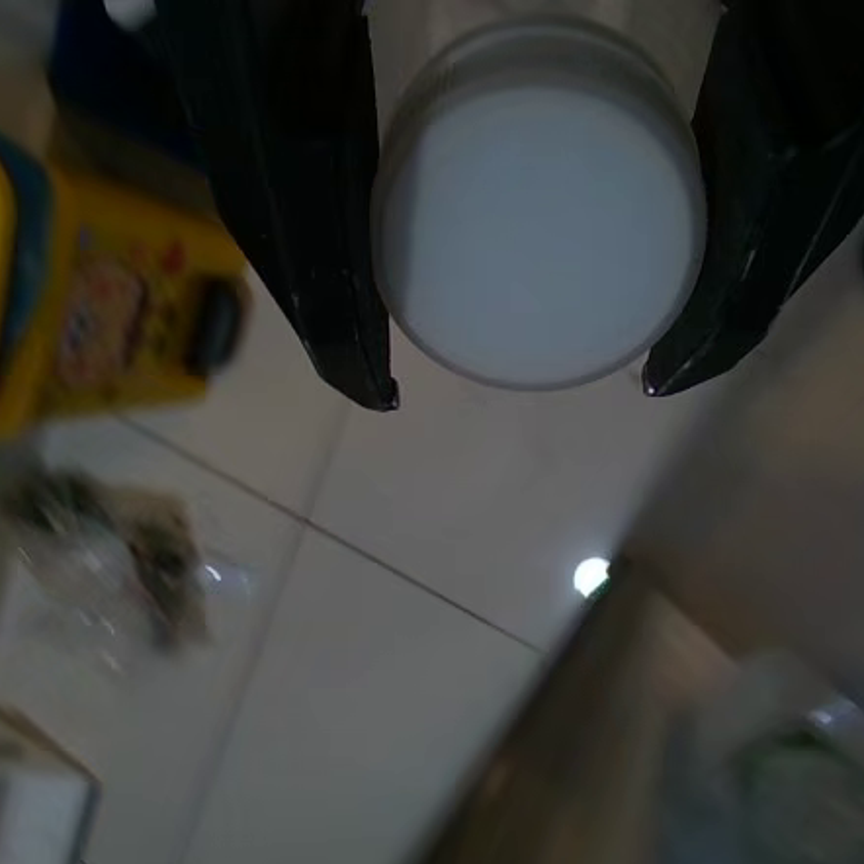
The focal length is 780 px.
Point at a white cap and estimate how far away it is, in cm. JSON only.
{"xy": [538, 206], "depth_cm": 7.6}
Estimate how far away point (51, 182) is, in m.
0.533
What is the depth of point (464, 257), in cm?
8.0
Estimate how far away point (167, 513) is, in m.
0.873
